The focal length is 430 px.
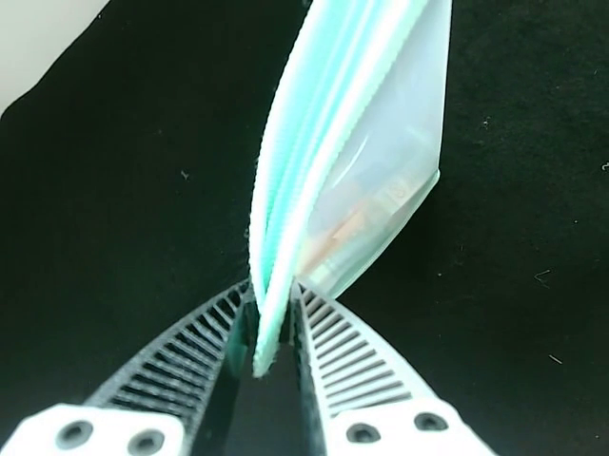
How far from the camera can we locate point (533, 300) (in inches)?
9.92

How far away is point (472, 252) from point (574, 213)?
6.0 centimetres

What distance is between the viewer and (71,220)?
37.1cm

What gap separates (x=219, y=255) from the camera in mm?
322

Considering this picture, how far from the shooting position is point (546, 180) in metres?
0.26

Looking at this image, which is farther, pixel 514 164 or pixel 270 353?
pixel 514 164

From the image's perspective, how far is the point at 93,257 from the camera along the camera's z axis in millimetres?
361

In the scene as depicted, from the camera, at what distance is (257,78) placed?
1.064ft

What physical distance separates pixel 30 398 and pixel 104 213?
0.564 ft

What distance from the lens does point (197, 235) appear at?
0.33 metres

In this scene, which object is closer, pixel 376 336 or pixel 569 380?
pixel 376 336

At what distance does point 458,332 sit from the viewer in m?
0.26

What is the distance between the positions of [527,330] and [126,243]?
0.975 feet

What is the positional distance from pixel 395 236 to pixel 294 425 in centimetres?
14.4

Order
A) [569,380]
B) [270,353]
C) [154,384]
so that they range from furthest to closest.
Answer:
1. [569,380]
2. [270,353]
3. [154,384]

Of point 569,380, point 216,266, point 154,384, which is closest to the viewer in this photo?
point 154,384

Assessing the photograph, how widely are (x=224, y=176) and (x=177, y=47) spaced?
0.12 m

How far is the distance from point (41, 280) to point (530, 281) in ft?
1.25

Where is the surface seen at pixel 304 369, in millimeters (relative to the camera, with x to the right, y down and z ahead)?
(0, 32, 102)

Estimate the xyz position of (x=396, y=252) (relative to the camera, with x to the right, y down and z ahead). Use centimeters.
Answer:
(6.0, 1.3, 27.8)

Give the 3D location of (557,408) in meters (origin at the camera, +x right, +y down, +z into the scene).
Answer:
(0.144, 0.100, 0.244)

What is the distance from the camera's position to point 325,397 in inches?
3.42

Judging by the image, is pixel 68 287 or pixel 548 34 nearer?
pixel 548 34
